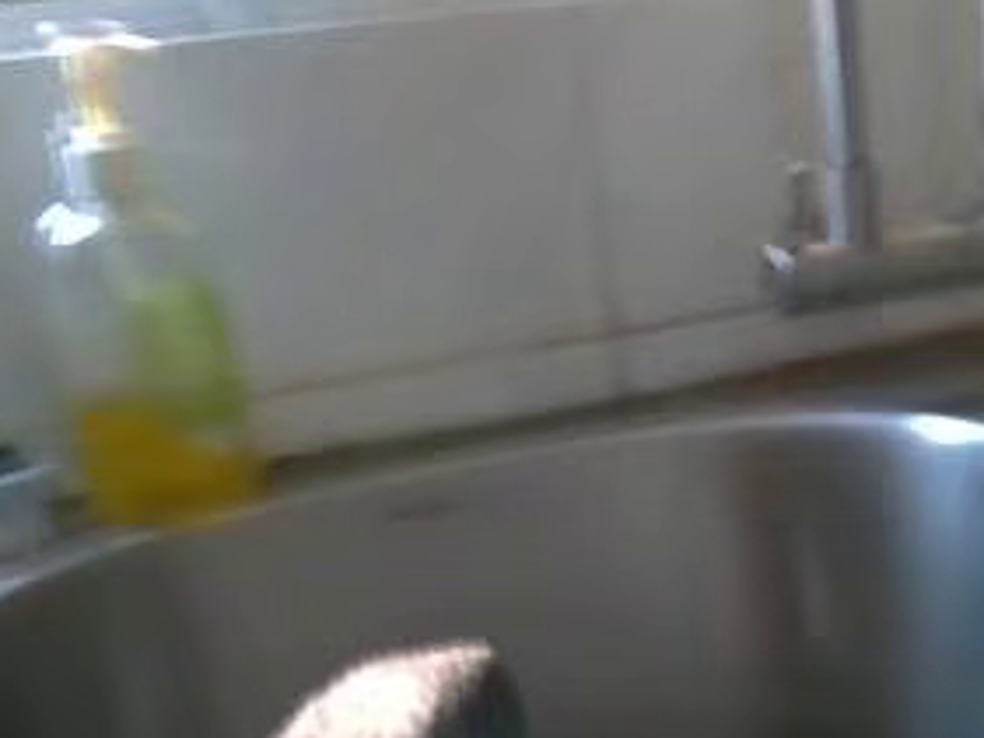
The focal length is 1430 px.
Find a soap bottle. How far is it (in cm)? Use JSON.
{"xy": [155, 389], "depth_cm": 56.3}
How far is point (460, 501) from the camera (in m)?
0.625
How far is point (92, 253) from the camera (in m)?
0.552
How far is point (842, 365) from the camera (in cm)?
71.3
